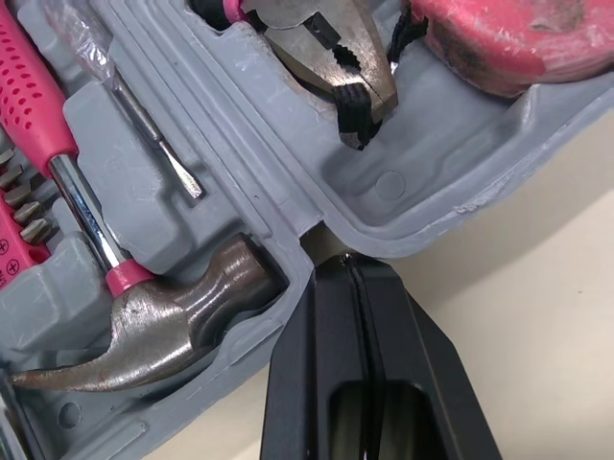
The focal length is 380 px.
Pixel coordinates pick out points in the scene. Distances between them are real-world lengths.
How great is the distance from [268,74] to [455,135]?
2.14 inches

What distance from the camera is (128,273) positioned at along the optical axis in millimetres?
106

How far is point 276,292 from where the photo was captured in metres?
0.10

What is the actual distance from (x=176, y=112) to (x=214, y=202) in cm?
2.8

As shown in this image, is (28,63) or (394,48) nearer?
(394,48)

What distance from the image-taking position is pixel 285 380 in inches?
2.50

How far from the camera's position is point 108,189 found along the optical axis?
4.38 inches

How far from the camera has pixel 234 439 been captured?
112mm

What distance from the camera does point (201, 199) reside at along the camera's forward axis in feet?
0.36

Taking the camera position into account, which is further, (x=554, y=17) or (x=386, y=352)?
(x=554, y=17)

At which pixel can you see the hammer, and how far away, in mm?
[164, 327], 99 mm

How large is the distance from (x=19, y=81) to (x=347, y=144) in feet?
0.37

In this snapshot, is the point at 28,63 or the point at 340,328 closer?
the point at 340,328

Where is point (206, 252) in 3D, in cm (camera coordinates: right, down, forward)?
(-3.0, 0.6, 11.1)

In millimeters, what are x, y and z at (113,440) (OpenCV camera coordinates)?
(-51, 55, 98)

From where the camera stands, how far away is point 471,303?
0.343 feet

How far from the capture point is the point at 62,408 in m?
0.12

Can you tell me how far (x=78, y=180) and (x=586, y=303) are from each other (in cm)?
14.9
